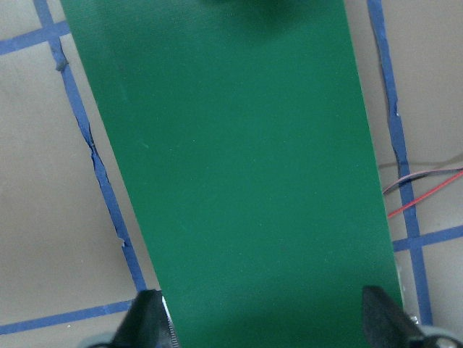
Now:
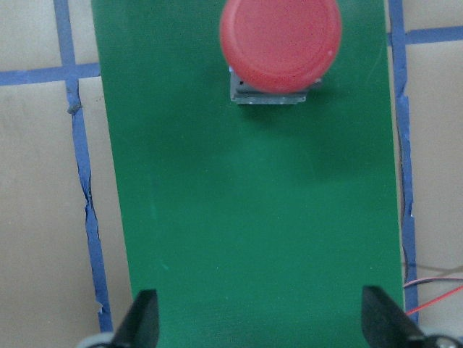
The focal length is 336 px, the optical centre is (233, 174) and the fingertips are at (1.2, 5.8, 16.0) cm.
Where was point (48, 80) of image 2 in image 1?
[33, 44]
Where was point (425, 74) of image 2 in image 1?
out of view
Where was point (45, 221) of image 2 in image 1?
[59, 173]
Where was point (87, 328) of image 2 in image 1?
[115, 261]
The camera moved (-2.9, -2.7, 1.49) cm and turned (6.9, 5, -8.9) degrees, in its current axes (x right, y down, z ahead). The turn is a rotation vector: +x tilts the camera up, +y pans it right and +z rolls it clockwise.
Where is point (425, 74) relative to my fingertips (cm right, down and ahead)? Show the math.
Same point in image 1: out of view, so can't triangulate
Depth ~ 24.2 cm
Right of the camera = (x - centre x) * depth / focal length = (425 - 233) * 24.2 / 336 = 13.8 cm
Down from the camera = (y - centre y) * depth / focal length = (74 - 174) * 24.2 / 336 = -7.2 cm
Offset = (right, down, depth) - fingertips = (13.8, -7.2, 24.2) - (1.2, 5.8, 16.0) = (12.6, -13.0, 8.2) cm
If I closed now, would that point be between the fingertips? no
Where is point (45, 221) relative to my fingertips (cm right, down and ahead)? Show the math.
Same point in image 1: (59, 173)
Lens distortion: small
Corrected for the turn = (59, 173) rotated by (-6.9, -5, 8.9) degrees = (19, 184)
Disparity in y = 184 - 221 = -37 px
Pixels from centre = 184 - 174 = 10 px
Depth = (focal length * move down - pixels from centre * move ahead) / disparity = (336 * (-2.7) - 10 * 1.49) / (-37) = (-907.2 - 14.9) / (-37) = -922.1 / (-37) = 24.9 cm
Right of the camera = (x - centre x) * depth / focal length = (45 - 233) * 24.9 / 336 = -13.9 cm
Down from the camera = (y - centre y) * depth / focal length = (221 - 174) * 24.9 / 336 = 3.5 cm
Offset = (right, down, depth) - fingertips = (-13.9, 3.5, 24.9) - (1.2, 5.8, 16.0) = (-15.1, -2.3, 8.9) cm
If I closed now, would that point be between the fingertips? no
